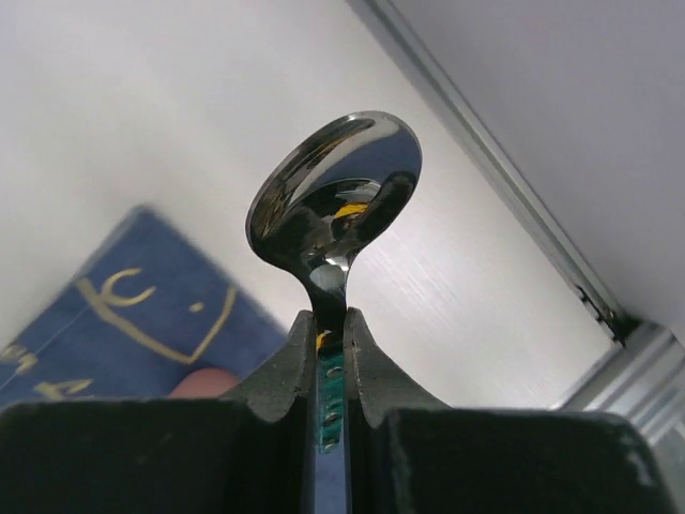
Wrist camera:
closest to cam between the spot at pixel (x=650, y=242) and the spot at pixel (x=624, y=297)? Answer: the spot at pixel (x=650, y=242)
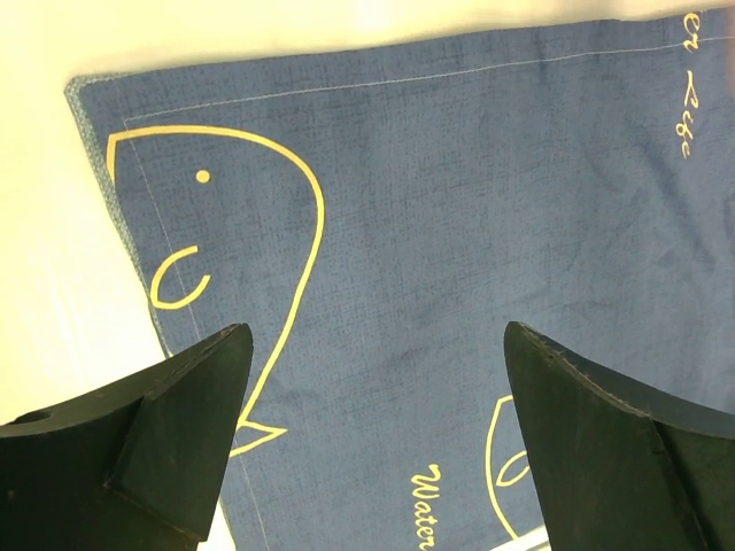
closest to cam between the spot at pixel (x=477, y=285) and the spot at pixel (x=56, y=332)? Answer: the spot at pixel (x=56, y=332)
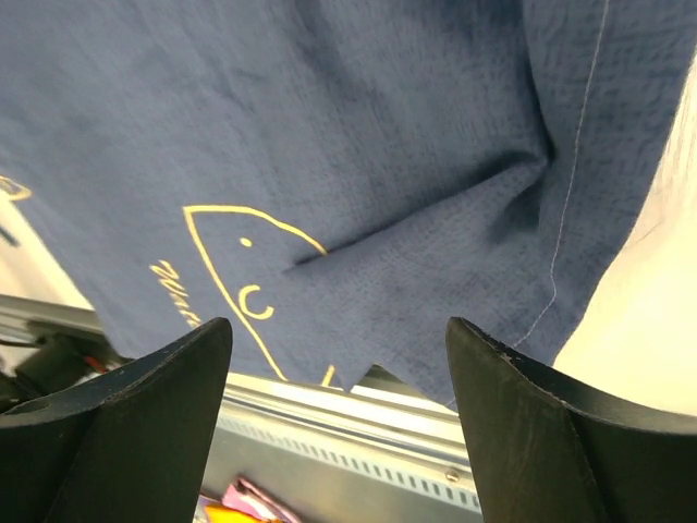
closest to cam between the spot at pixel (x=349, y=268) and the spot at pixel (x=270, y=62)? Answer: the spot at pixel (x=270, y=62)
